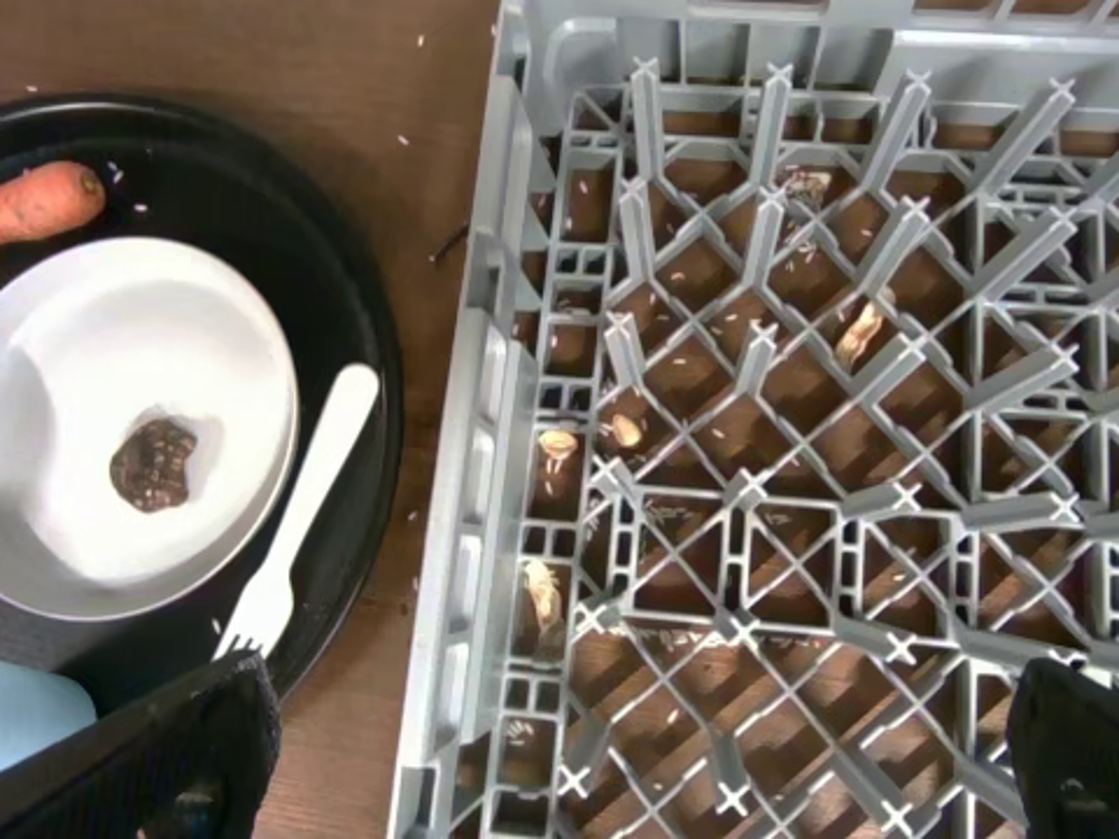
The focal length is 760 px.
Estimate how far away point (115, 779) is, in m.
0.067
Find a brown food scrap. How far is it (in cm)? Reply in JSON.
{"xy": [150, 464], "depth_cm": 35.6}
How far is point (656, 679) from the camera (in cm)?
33.7
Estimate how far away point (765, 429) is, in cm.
35.8
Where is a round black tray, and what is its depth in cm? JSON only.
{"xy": [210, 194], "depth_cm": 40.1}
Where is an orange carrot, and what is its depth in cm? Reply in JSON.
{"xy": [40, 206], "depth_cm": 37.7}
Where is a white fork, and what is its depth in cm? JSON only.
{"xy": [262, 609], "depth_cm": 35.0}
